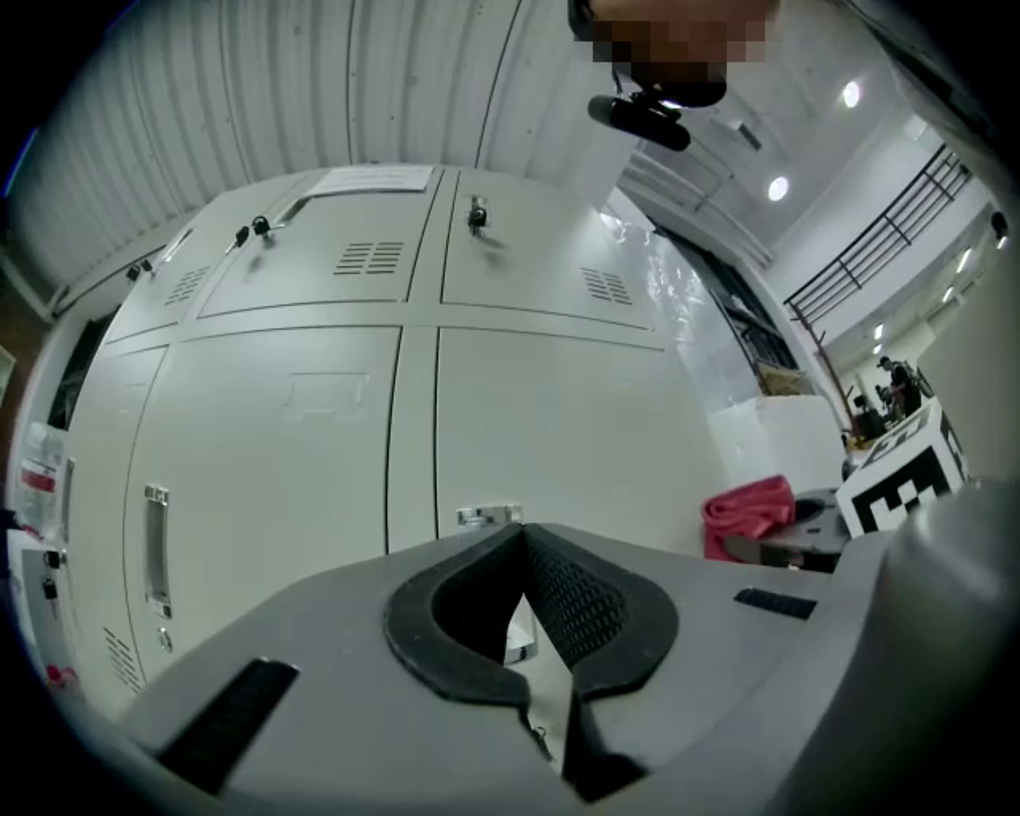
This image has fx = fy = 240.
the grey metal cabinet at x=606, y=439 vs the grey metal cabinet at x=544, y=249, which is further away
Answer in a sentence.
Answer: The grey metal cabinet at x=544, y=249 sits farther back.
